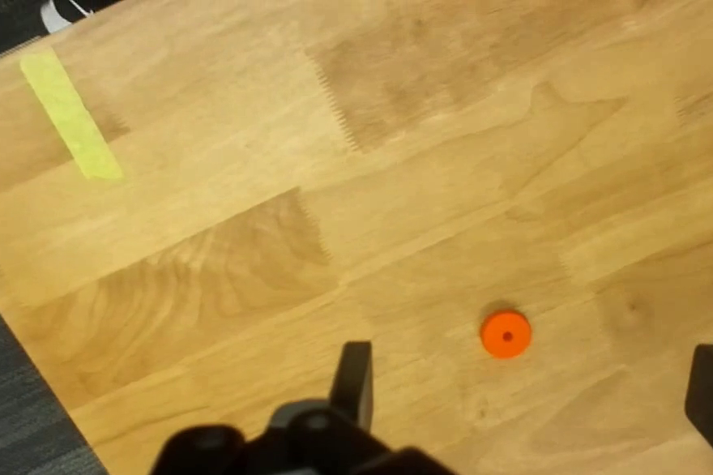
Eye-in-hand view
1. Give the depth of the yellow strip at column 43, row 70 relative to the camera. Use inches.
15.0
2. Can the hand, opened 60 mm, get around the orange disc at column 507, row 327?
Yes.
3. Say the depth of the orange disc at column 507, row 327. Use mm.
438
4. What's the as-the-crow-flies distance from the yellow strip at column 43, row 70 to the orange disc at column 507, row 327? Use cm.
35.4
